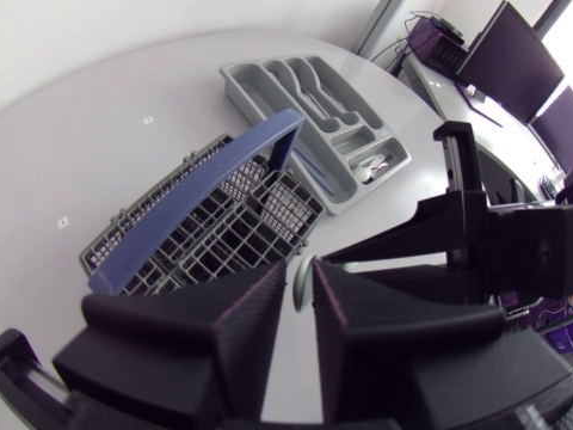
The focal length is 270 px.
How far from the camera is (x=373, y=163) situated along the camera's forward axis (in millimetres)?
540

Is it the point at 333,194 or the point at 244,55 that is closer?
the point at 333,194

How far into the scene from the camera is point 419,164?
0.602 metres

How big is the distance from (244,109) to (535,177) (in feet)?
4.899

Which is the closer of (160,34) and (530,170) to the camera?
(160,34)

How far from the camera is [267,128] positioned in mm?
193

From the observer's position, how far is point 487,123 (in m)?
1.002

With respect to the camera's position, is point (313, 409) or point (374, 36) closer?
point (313, 409)

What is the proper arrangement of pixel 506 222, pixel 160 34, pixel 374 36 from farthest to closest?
pixel 374 36
pixel 160 34
pixel 506 222

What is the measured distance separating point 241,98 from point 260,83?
92 mm

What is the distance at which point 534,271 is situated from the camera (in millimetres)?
96

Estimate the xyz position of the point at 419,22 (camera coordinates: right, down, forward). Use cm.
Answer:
(66.2, -97.6, 99.3)

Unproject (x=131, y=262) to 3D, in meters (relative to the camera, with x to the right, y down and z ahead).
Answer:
(-0.081, 0.026, 0.123)

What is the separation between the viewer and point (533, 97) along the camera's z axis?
2.913 feet

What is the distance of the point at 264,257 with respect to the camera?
250 mm

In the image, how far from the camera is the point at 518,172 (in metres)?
0.885

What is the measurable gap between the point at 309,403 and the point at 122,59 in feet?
2.472

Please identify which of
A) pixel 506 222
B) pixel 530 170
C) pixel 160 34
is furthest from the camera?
pixel 530 170

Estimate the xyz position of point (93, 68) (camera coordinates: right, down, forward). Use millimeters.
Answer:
(-451, -317, 433)

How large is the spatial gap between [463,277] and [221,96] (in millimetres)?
524

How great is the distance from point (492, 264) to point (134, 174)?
0.438 m

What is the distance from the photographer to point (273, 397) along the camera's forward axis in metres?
0.285

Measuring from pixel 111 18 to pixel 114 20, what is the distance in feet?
0.034
